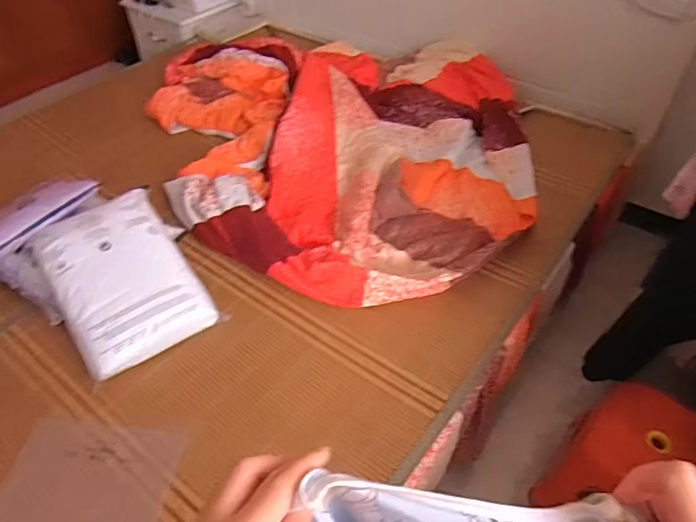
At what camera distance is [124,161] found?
62.44 inches

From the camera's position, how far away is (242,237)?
1243mm

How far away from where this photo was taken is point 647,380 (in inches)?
54.29

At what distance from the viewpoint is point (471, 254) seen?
1232 millimetres

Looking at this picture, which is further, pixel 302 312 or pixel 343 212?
pixel 343 212

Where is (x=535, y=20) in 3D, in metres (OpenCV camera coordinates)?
(0.744, -0.950, 2.027)

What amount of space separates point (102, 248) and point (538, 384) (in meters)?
1.358

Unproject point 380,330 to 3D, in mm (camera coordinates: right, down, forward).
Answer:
(73, 155, 1146)

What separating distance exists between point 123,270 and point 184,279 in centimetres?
12.3

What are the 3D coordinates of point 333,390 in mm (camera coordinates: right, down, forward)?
(-29, 255, 1011)

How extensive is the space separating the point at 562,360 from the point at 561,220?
0.582 metres

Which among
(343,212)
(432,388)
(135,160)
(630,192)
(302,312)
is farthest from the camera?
(630,192)

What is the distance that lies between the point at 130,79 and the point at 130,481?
1645 millimetres

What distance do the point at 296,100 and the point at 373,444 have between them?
1071mm

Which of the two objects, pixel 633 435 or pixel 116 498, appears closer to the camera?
pixel 116 498

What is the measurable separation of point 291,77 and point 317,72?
105 millimetres

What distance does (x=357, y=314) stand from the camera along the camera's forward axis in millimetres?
1172

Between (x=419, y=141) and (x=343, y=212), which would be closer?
(x=343, y=212)

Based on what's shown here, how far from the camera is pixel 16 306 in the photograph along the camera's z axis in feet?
3.842

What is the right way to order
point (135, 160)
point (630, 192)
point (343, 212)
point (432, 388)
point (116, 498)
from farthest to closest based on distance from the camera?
point (630, 192) → point (135, 160) → point (343, 212) → point (432, 388) → point (116, 498)

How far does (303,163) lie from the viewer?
1.479 m

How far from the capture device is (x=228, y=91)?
1.836 meters

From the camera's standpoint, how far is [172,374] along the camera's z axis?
40.99 inches
